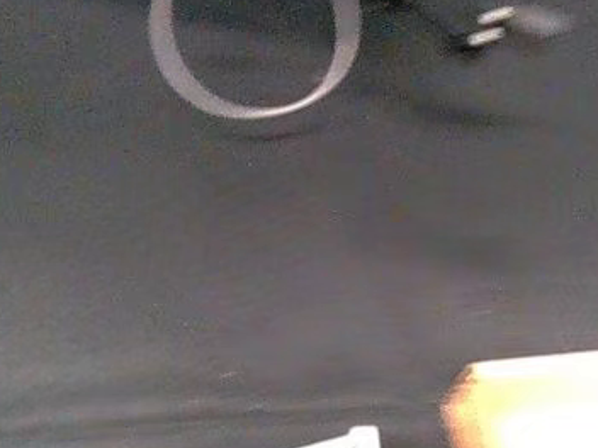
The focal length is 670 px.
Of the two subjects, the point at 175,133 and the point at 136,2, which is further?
the point at 136,2

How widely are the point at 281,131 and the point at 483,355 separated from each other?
0.142m

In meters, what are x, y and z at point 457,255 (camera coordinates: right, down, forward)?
(0.072, 0.014, 0.300)

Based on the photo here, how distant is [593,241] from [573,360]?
9.9cm

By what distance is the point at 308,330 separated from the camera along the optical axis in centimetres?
27.1

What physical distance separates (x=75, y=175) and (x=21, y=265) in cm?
4.9

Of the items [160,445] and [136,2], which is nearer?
[160,445]

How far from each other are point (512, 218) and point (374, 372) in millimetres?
108

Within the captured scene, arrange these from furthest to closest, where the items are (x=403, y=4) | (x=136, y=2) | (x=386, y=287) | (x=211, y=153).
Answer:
(x=136, y=2), (x=211, y=153), (x=386, y=287), (x=403, y=4)

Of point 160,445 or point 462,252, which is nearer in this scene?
point 160,445

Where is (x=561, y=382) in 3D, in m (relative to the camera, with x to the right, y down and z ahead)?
(0.099, 0.060, 0.245)

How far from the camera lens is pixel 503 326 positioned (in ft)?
0.927

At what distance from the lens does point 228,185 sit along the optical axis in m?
0.306

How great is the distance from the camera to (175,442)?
240 mm

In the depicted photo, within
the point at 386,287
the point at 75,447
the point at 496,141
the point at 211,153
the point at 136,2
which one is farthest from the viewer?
the point at 136,2

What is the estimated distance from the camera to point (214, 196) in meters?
0.302

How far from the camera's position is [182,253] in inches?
11.17

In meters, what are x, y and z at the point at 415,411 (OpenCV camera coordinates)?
(0.045, 0.073, 0.256)

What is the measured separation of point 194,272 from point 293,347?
0.171ft

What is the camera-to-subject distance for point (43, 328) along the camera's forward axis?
259 millimetres

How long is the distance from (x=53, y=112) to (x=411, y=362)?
7.85 inches

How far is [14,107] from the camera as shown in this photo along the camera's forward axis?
317 millimetres

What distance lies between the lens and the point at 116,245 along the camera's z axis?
282 mm
